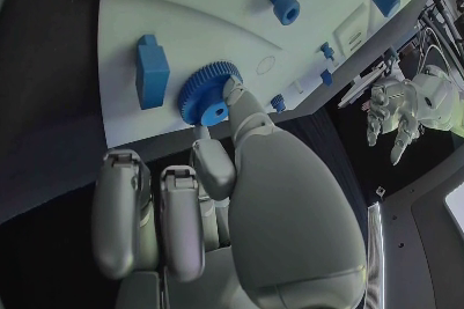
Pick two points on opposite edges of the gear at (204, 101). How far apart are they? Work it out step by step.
Physical size: about 5.2 cm
Edges: (195, 125), (220, 62)
Size in the image = sqrt((220 - 195)^2 + (125 - 62)^2) = 68 px
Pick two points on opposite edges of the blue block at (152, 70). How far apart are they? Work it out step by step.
Physical size: about 3.1 cm
Edges: (152, 35), (152, 108)
Size in the image = 108 - 35 = 73 px
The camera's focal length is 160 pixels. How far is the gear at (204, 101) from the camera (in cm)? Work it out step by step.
Depth = focal length * physical size / size in the image = 160 * 5.2 / 68 = 12.2 cm
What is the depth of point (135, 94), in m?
0.087
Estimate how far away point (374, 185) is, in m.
2.228
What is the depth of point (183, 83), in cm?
10.9
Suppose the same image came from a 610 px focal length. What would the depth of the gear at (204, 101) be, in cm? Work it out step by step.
Depth = focal length * physical size / size in the image = 610 * 5.2 / 68 = 46.6 cm
